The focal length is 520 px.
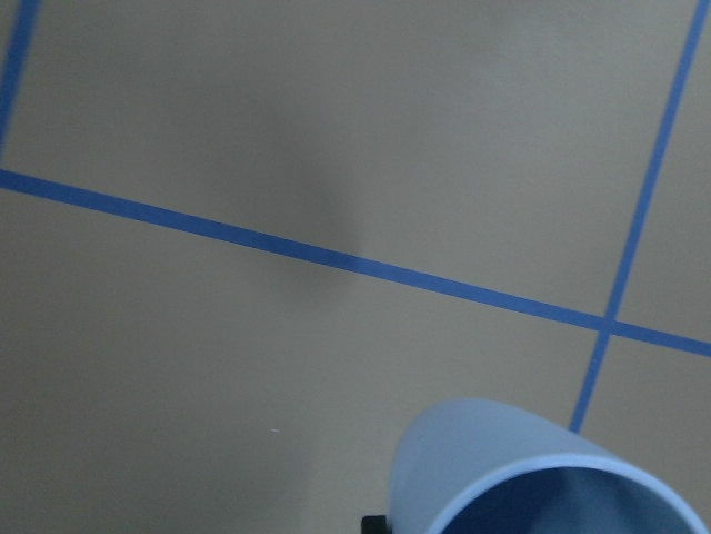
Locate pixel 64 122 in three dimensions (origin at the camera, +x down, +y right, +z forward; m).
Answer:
(-0.080, -0.159, 0.282)

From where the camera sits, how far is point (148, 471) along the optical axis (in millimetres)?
313

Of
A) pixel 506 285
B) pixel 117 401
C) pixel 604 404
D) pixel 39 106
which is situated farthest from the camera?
pixel 604 404

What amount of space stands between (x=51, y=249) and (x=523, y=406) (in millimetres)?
314

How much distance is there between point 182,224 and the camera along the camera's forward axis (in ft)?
0.986

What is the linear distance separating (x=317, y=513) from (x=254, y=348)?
11.8 centimetres

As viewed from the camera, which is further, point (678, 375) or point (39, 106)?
point (678, 375)

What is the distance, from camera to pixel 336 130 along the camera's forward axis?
0.311 metres

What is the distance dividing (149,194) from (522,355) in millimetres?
260

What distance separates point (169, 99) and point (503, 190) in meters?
0.211

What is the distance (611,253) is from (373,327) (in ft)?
0.572

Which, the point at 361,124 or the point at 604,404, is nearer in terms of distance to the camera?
the point at 361,124

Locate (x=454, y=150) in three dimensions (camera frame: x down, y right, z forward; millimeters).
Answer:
(-75, 62, 326)

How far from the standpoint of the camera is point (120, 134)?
0.288 m

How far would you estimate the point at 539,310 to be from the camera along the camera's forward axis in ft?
1.155

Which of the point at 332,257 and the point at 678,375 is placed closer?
the point at 332,257

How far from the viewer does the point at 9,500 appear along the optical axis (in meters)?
0.299

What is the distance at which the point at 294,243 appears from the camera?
31.4cm

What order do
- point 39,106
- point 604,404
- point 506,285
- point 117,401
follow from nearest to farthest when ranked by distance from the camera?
1. point 39,106
2. point 117,401
3. point 506,285
4. point 604,404

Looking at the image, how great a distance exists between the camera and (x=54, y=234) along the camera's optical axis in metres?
0.288

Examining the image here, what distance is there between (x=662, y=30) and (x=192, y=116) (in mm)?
312

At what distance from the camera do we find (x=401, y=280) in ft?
1.083

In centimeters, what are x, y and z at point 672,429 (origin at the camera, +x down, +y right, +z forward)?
(12.0, 23.7, 38.6)
